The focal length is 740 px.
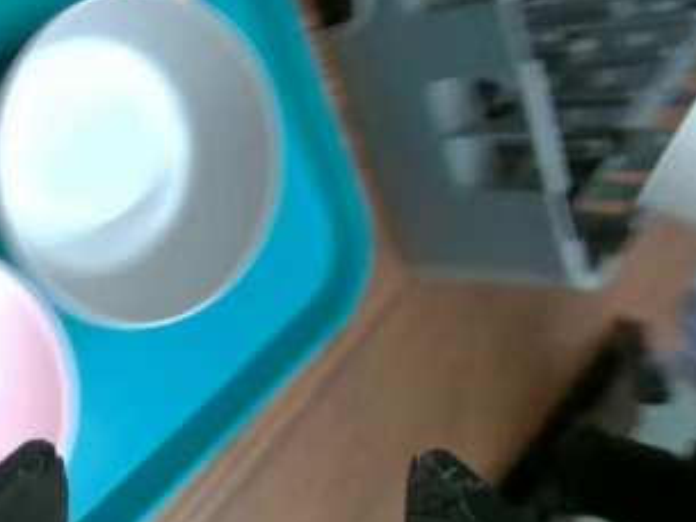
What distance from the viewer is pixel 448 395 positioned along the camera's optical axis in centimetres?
50.0

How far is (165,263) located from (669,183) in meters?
0.209

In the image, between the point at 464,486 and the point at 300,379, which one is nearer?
the point at 464,486

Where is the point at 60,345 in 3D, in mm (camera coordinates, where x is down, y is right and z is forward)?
(28, -94, 234)

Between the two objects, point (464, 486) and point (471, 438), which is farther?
point (471, 438)

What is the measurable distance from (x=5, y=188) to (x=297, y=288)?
168 mm

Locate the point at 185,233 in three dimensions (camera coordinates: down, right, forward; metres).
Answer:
(-0.011, -0.068, 0.305)

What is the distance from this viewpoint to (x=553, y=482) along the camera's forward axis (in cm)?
55.8

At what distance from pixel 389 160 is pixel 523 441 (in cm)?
27.6

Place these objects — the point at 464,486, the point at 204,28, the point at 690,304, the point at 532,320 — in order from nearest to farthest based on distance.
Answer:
the point at 464,486, the point at 204,28, the point at 532,320, the point at 690,304

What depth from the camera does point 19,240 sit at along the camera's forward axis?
0.245 m

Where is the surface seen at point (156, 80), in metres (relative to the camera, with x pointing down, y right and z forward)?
(-0.073, -0.078, 0.292)

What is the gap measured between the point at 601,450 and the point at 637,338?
13.5 centimetres

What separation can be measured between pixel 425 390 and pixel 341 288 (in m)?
0.118

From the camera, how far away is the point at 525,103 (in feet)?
1.111

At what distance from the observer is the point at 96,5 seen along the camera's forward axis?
23.4cm

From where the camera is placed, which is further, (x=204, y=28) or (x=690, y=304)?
(x=690, y=304)

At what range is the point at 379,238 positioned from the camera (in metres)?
0.430

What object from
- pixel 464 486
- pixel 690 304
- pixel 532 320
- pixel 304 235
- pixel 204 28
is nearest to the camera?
pixel 464 486

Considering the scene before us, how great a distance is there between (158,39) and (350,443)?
25.8cm

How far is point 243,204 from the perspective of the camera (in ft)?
0.992

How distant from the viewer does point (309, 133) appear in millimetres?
368

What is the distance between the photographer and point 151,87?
11.49 inches
